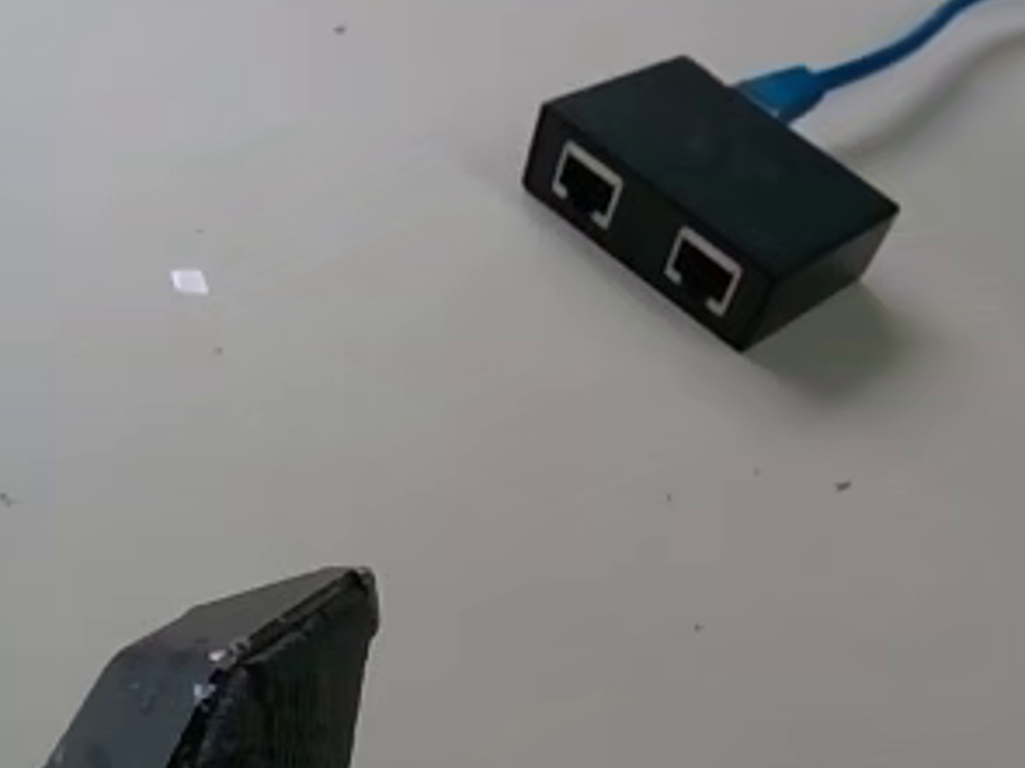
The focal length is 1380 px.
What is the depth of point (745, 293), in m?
0.24
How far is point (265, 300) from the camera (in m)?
0.22
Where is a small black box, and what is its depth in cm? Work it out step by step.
Position in the image: (661, 161)
Edges: (567, 94), (836, 291)
Size in pixels = √((836 − 567)² + (291 − 94)²) = 333 px
True size ≈ 6.2 cm
Depth = focal length × true size / size in pixels = 1380 × 6.2 / 333 = 25.7 cm
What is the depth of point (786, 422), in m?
0.24
